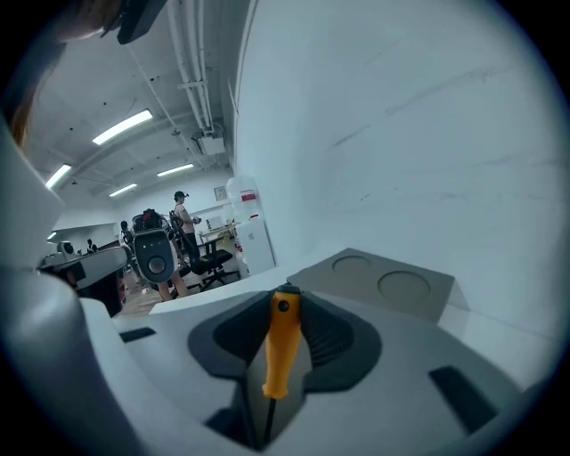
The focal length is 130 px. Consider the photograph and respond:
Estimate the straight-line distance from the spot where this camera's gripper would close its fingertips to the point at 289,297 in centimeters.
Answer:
1.3

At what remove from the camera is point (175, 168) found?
3.065 metres

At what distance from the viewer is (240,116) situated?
3.608ft

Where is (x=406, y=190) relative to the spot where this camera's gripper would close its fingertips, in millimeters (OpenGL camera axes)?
(190, 107, -55)

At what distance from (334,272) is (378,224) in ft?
0.419

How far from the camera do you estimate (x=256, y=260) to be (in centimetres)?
129.7

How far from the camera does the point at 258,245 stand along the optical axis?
1.267 metres

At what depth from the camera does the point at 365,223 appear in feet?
0.848

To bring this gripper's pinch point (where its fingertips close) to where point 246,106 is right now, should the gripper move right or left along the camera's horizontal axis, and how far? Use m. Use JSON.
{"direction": "left", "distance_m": 0.304}

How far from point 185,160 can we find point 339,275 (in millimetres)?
4975

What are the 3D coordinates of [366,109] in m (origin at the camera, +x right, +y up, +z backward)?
(0.138, 0.199, -0.168)

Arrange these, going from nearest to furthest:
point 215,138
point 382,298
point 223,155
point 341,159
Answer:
1. point 382,298
2. point 341,159
3. point 215,138
4. point 223,155

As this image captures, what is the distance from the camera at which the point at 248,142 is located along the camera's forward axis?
1.054 metres

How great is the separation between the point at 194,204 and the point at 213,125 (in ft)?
9.739

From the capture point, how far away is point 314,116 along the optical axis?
28.5 cm

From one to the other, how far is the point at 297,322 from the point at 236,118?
187.5 cm

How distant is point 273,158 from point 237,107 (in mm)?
1117

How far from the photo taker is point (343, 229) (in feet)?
1.083

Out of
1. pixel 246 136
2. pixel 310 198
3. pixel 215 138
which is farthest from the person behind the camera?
pixel 215 138

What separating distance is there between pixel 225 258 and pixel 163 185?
4.330 m

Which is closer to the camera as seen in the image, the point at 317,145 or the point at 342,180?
the point at 342,180

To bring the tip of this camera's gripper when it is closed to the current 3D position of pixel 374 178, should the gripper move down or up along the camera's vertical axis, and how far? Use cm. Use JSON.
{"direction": "up", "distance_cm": 13.7}

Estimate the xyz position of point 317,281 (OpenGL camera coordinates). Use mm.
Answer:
(61, -110, -247)

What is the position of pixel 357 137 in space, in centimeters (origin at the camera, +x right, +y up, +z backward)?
(13.4, 16.5, -21.0)

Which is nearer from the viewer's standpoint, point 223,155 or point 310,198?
point 310,198

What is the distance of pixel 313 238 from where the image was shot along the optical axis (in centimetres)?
49.9

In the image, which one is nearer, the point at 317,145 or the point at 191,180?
the point at 317,145
